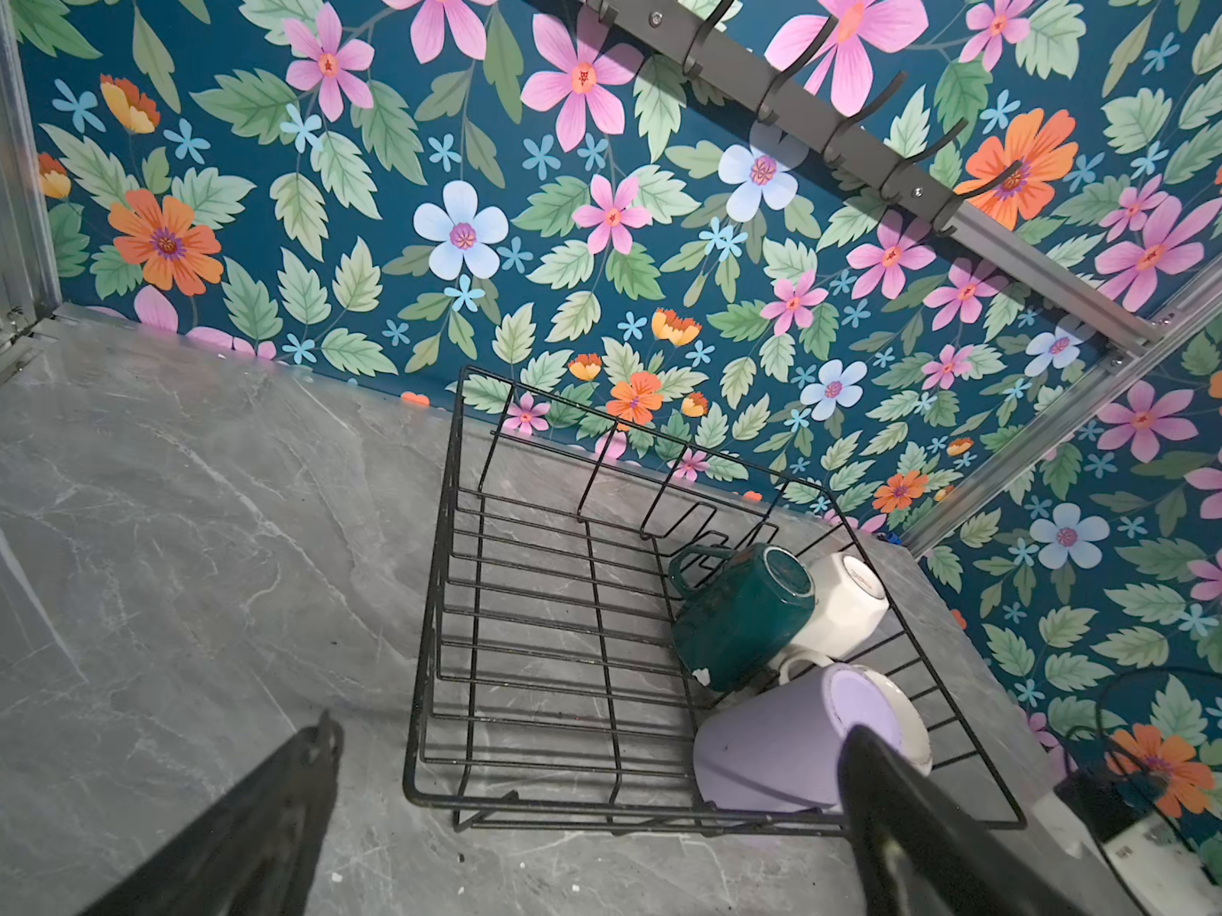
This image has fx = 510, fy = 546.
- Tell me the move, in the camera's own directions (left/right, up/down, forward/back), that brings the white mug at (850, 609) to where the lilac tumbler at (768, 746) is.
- 10.7 centimeters to the left, 5.7 centimeters down, 10.3 centimeters back
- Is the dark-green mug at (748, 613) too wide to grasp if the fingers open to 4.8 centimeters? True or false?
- true
